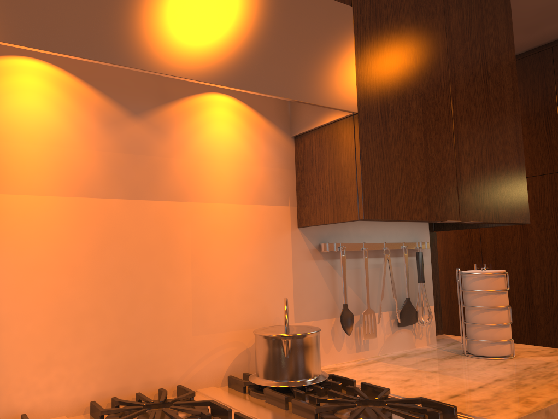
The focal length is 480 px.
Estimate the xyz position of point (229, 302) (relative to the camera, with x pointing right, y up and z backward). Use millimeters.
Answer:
(-145, -274, -1428)

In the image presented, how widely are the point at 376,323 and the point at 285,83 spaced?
958mm

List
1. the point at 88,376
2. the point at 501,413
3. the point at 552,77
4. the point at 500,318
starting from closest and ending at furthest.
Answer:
the point at 501,413 → the point at 88,376 → the point at 500,318 → the point at 552,77

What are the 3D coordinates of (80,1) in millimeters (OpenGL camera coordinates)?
(-394, 412, -964)

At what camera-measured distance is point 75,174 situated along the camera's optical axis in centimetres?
122

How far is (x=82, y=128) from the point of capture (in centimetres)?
124

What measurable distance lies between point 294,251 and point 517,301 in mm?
2249

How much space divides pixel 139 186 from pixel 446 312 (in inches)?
116

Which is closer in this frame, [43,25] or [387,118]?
[43,25]

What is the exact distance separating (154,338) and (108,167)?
1.53 ft

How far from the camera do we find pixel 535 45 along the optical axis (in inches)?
123

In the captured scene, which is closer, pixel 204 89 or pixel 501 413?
pixel 501 413

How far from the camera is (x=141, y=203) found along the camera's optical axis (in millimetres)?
1308

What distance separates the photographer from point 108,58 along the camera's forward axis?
98 cm

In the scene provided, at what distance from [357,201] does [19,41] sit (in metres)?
0.90

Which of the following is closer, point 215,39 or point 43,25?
point 43,25

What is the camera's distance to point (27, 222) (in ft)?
3.76

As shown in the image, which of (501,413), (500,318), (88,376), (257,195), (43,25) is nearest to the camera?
(43,25)

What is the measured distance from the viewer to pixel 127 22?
1.01m

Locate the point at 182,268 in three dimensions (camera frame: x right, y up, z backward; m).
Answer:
(-0.27, -0.16, -1.35)

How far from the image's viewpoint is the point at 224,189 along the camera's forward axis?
1.46 meters

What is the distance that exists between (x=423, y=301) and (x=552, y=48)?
2.12 metres

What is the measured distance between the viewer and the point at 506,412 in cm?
108
